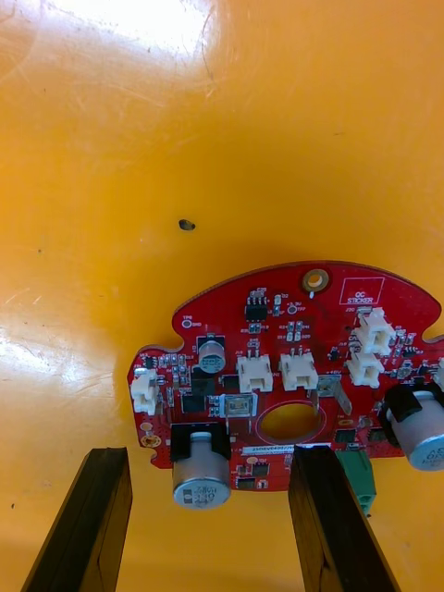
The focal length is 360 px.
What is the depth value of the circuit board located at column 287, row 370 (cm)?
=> About 8.9cm
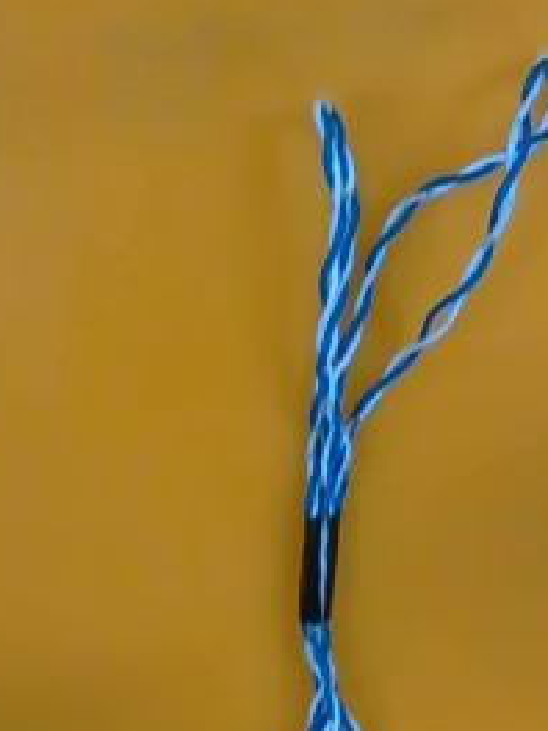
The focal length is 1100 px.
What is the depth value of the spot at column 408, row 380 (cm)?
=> About 17.3cm
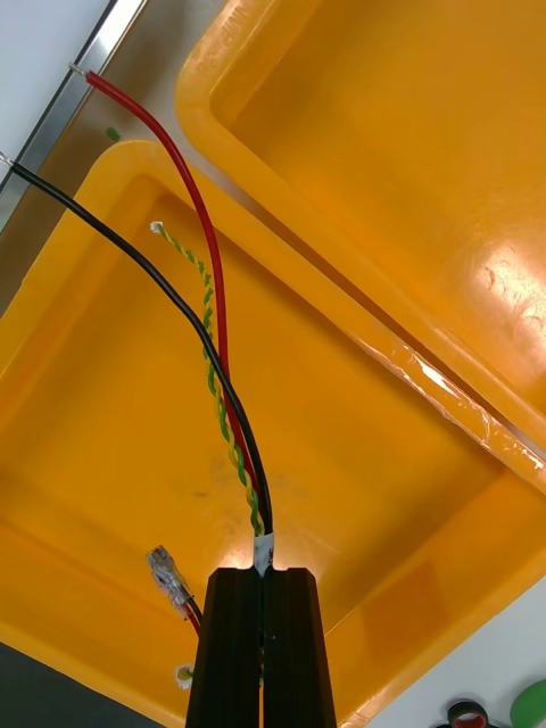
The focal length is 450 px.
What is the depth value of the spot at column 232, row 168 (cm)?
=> About 20.1cm
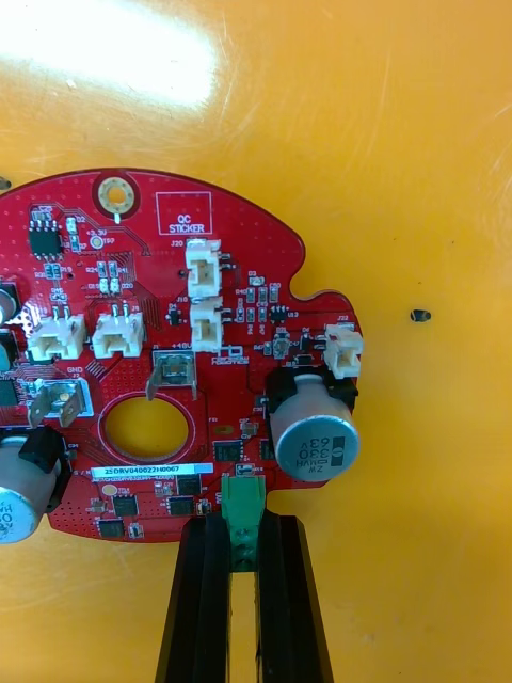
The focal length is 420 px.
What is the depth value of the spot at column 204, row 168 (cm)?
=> About 8.5cm
